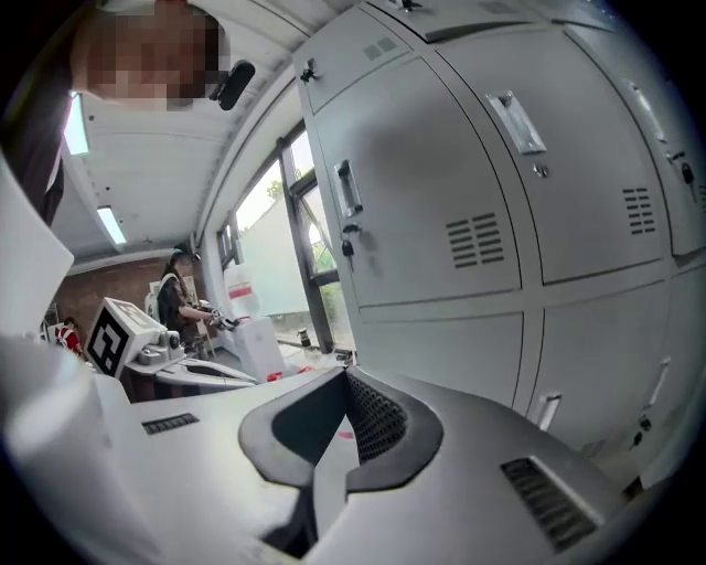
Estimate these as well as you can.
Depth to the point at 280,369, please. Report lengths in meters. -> 1.228 meters
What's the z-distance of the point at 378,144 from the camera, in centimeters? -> 21.1 centimeters
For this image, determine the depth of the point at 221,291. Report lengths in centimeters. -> 255.4 centimeters
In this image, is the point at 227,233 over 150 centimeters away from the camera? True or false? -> True
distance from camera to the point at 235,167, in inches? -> 56.9 inches
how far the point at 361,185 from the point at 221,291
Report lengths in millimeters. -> 3333 millimeters
